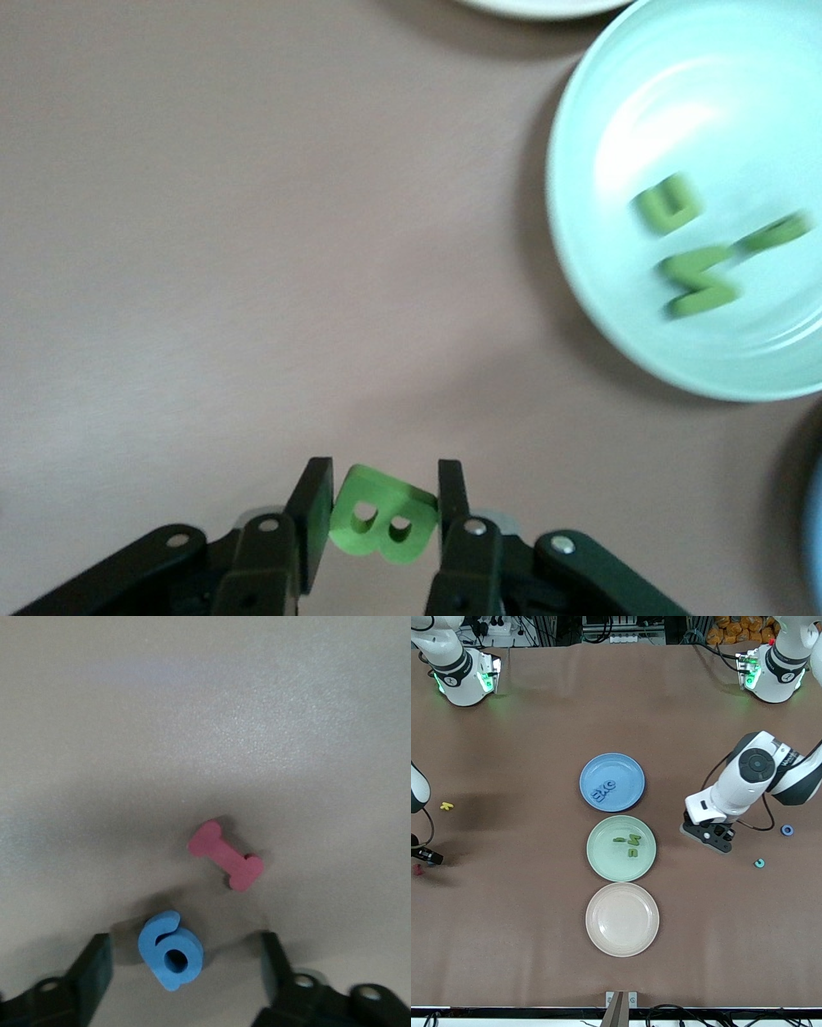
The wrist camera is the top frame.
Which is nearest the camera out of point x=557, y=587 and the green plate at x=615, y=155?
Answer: Point x=557, y=587.
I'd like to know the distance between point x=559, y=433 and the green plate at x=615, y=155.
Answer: 138 millimeters.
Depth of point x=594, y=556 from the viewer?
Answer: 105 millimeters.
